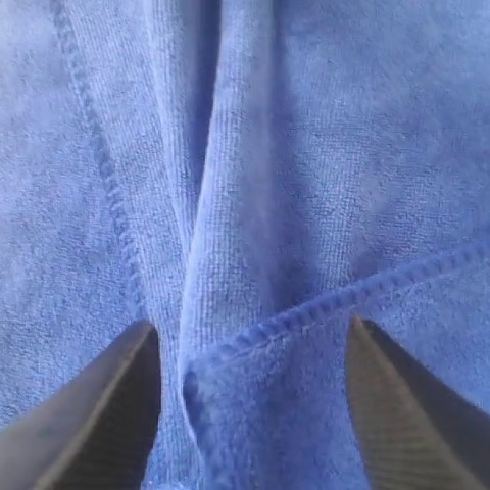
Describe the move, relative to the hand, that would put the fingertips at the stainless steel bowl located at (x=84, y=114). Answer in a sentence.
I don't see any stainless steel bowl in this image.
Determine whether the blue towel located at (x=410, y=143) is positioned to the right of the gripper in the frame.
yes
